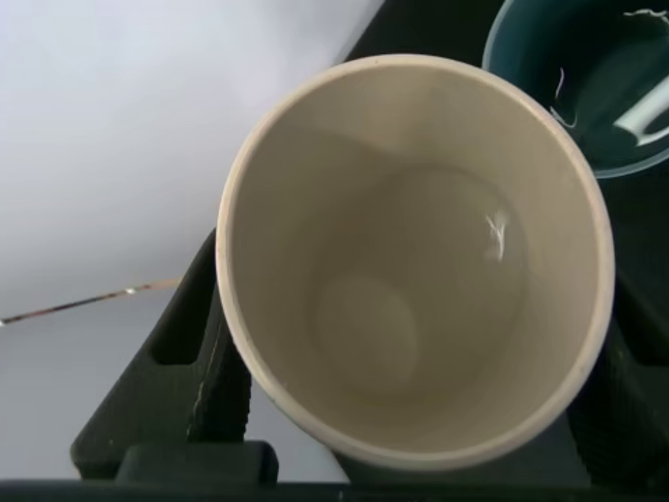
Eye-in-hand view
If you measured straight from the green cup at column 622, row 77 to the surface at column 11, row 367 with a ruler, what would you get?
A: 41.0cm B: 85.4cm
A: 41.0cm
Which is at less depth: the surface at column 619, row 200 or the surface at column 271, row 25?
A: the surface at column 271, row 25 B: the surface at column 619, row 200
B: the surface at column 619, row 200
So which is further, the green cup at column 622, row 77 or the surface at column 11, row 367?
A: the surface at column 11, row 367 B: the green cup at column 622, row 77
A: the surface at column 11, row 367
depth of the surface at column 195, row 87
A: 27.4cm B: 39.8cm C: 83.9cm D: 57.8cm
A: 27.4cm
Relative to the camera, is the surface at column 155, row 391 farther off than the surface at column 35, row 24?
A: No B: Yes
A: No
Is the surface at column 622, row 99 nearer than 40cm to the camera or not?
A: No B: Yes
B: Yes
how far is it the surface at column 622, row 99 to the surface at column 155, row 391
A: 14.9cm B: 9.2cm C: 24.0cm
C: 24.0cm
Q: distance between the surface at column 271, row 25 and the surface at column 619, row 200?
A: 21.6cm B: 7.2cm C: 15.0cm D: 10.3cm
A: 21.6cm
